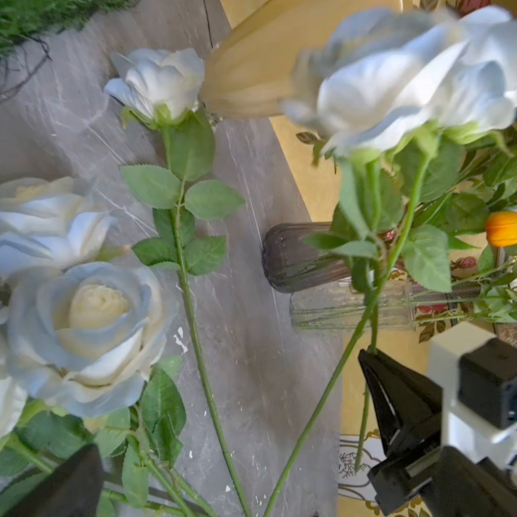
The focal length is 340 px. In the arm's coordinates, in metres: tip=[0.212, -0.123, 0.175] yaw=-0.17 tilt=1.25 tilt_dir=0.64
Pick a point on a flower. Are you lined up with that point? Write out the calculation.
Flower: pixel (90, 320)
Spot straight below the gripper: (13, 436)
Gap right in the picture: about 0.012 m
Gap up in the picture: about 0.047 m
Picture right, in the arm's axes = (cos(yaw), sin(yaw)) = (cos(-0.17), sin(-0.17)) = (0.986, -0.169)
Picture up, in the arm's axes = (-sin(yaw), cos(yaw)) = (0.169, 0.986)
Move = gap right * picture right + gap up * picture up = 0.012 * (0.986, -0.169) + 0.047 * (0.169, 0.986) = (0.020, 0.044) m
New position = tip + move = (0.212, -0.123) + (0.020, 0.044) = (0.232, -0.079) m
Length of the move = sqrt(0.020^2 + 0.044^2) = 0.048 m
Lined up (within 0.02 m)? 0.048 >= 0.02, so no
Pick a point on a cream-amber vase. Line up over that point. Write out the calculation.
Cream-amber vase: pixel (292, 24)
Spot straight below the gripper: (13, 436)
Gap right in the picture: about 0.103 m
Gap up in the picture: about 0.279 m
Picture right, in the arm's axes = (cos(yaw), sin(yaw)) = (cos(-0.17), sin(-0.17)) = (0.986, -0.169)
Picture up, in the arm's axes = (-sin(yaw), cos(yaw)) = (0.169, 0.986)
Move = gap right * picture right + gap up * picture up = 0.103 * (0.986, -0.169) + 0.279 * (0.169, 0.986) = (0.149, 0.258) m
New position = tip + move = (0.212, -0.123) + (0.149, 0.258) = (0.361, 0.135) m
Length of the move = sqrt(0.149^2 + 0.258^2) = 0.298 m
Lined up to begin with (within 0.02 m)? 0.298 >= 0.02, so no
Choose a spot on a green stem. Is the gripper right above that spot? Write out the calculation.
Green stem: pixel (185, 279)
Spot straight below the gripper: (13, 436)
Gap right in the picture: about 0.164 m
Gap up in the picture: about 0.111 m
Picture right, in the arm's axes = (cos(yaw), sin(yaw)) = (cos(-0.17), sin(-0.17)) = (0.986, -0.169)
Picture up, in the arm's axes = (-sin(yaw), cos(yaw)) = (0.169, 0.986)
Move = gap right * picture right + gap up * picture up = 0.164 * (0.986, -0.169) + 0.111 * (0.169, 0.986) = (0.180, 0.082) m
New position = tip + move = (0.212, -0.123) + (0.180, 0.082) = (0.392, -0.041) m
Length of the move = sqrt(0.180^2 + 0.082^2) = 0.198 m
Lined up (within 0.02 m)? 0.198 >= 0.02, so no
